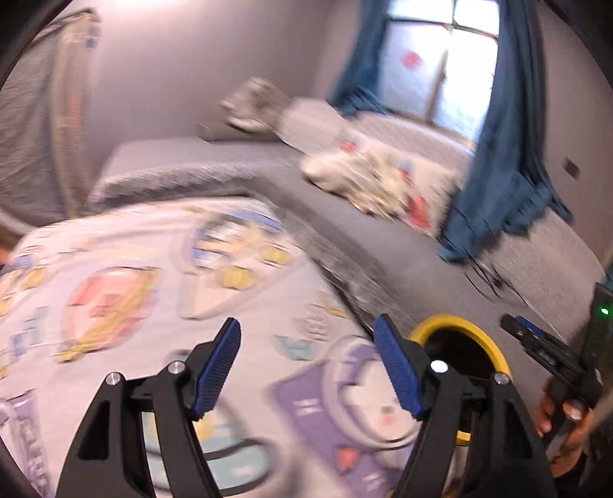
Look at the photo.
* **point 179,79 camera depth:** 129.6 cm
* **true distance point 159,113 to point 179,79:** 33.8 cm
* **nearer of point 159,113 and point 108,243:** point 108,243
* **point 222,365 distance from point 108,243:** 42.8 cm
* **estimated 3D distance, point 474,250 to point 291,363:** 109.5 cm
* **point 339,125 behind point 222,365 (depth):** 147.1 cm
* **depth of point 291,363:** 25.4 cm
* **point 474,250 depth estimate:** 94.1 cm
